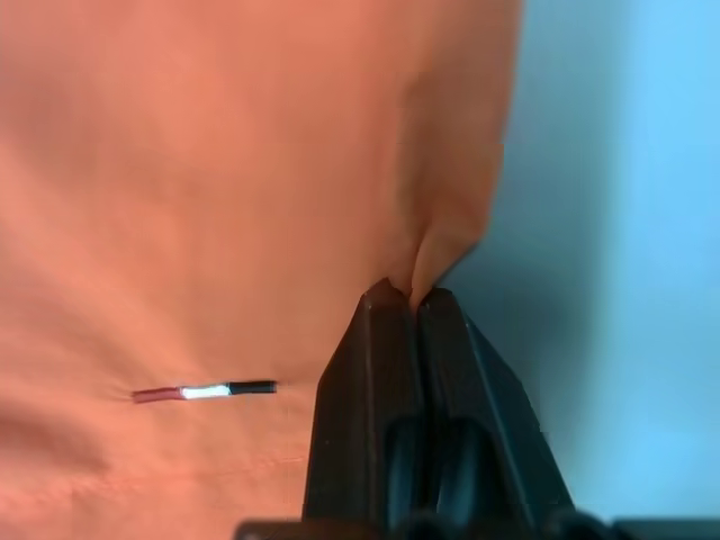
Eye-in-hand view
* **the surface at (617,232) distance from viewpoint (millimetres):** 90
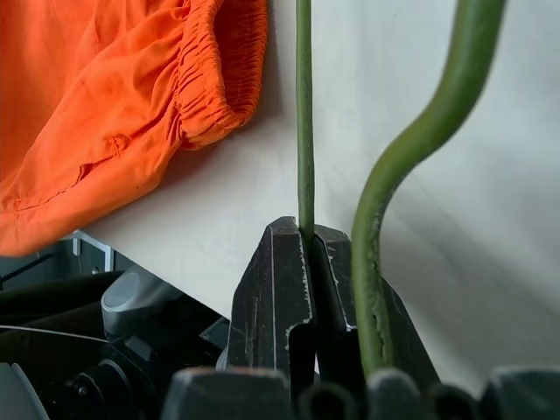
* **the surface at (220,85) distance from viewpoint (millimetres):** 126
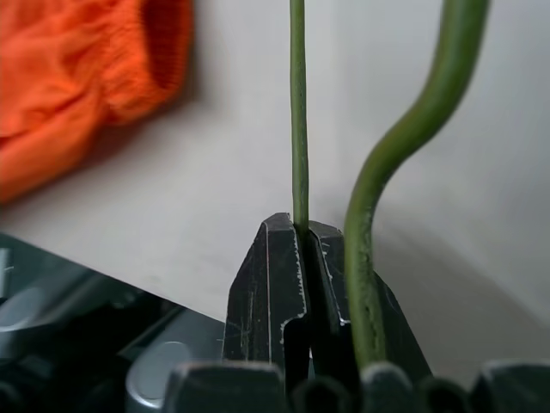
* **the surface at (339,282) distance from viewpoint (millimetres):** 62
